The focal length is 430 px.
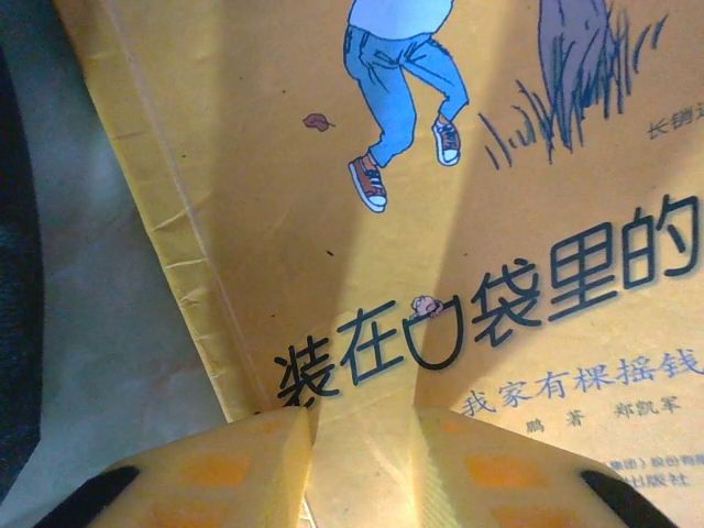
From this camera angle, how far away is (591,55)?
7.8cm

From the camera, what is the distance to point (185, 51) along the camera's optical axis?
7.7 cm

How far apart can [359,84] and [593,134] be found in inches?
1.76

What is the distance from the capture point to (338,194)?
0.270 ft

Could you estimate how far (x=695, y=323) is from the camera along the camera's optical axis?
8.5 cm

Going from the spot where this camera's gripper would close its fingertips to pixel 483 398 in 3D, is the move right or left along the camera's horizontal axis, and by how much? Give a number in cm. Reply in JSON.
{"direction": "right", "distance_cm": 2.6}

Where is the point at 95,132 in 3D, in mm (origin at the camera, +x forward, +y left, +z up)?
(85, 51, 26)

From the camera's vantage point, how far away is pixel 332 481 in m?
0.094

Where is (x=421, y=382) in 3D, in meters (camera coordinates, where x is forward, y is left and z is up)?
(0.089, -0.014, -0.024)

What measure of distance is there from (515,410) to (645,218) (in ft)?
0.150

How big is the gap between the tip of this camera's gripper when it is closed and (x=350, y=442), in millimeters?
9

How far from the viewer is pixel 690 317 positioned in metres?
0.084

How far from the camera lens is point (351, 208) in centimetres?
8.3

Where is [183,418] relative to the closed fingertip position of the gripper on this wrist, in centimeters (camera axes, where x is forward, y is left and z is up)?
(0.2, 3.9, -0.5)

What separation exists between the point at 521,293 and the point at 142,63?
82 mm

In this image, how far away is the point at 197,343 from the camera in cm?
8.6

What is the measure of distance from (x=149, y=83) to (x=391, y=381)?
0.073m

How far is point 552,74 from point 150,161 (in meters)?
0.076

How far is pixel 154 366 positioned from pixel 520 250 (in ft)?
0.264

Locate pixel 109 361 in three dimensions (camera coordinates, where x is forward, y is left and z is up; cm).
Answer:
(9.2, 5.2, -2.1)

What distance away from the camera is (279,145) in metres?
0.080

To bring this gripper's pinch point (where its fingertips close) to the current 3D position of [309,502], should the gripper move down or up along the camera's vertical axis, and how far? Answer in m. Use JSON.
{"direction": "down", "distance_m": 0.023}
